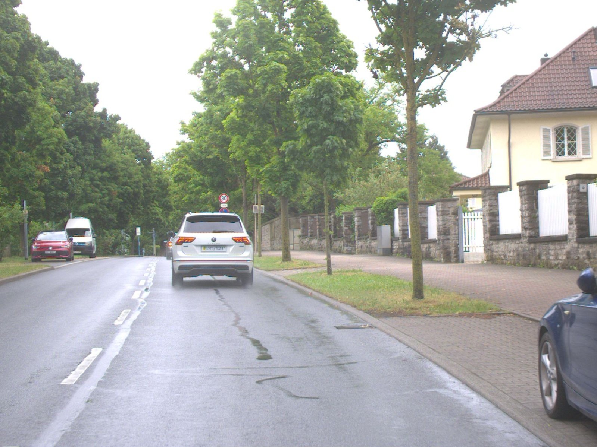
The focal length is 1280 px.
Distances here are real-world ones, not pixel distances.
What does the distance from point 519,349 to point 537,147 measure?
153 ft

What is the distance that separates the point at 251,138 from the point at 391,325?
117ft

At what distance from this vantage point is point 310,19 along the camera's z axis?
4063cm

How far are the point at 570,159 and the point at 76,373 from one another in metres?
49.5

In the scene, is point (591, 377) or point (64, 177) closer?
point (591, 377)

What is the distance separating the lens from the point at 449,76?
1963 cm

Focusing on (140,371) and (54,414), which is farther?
(140,371)

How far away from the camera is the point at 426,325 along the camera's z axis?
16884 mm

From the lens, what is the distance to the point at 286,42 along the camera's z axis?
1578 inches

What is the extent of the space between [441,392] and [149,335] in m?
5.61

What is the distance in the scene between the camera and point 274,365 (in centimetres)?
1277

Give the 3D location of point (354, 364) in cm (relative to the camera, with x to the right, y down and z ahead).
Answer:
(56, 141, 1278)

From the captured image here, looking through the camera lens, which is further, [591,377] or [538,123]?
[538,123]

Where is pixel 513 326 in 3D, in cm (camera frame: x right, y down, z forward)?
(273, 130, 1625)

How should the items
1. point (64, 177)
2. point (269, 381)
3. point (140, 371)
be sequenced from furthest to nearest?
point (64, 177), point (140, 371), point (269, 381)

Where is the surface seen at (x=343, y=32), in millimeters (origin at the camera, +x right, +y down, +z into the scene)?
(1468, -6164, 41363)

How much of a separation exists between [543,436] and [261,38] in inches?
1239

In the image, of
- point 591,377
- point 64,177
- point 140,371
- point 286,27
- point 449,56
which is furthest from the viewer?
point 64,177

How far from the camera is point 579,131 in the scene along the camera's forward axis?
63.2 m

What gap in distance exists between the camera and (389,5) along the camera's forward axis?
1964 cm

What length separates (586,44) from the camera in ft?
205

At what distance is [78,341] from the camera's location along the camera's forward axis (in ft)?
48.9

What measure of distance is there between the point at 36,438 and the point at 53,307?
12.2 metres
